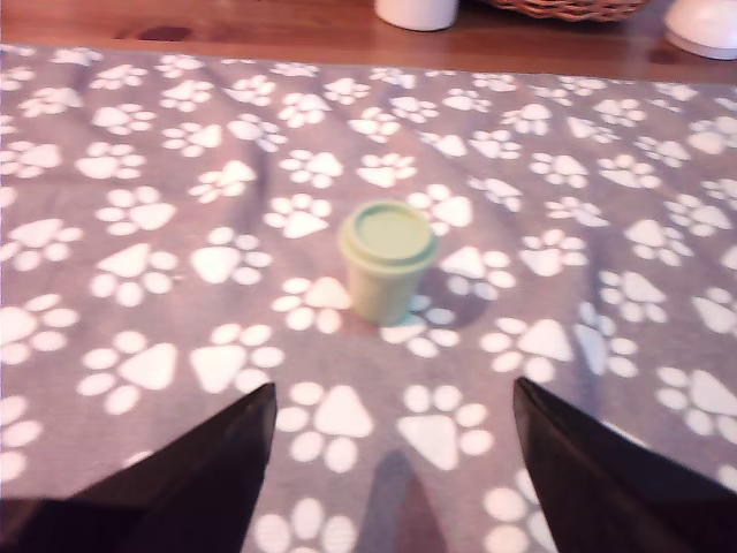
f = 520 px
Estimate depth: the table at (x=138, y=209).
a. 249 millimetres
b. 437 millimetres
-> a. 249 millimetres
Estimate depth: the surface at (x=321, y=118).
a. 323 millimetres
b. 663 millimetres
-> a. 323 millimetres
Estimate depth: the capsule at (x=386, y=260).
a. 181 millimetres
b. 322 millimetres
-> a. 181 millimetres
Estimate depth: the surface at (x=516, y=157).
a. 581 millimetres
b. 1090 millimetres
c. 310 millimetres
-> c. 310 millimetres
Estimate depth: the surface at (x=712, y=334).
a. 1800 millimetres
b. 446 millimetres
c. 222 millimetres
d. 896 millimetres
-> c. 222 millimetres
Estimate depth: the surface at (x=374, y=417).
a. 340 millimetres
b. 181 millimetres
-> b. 181 millimetres
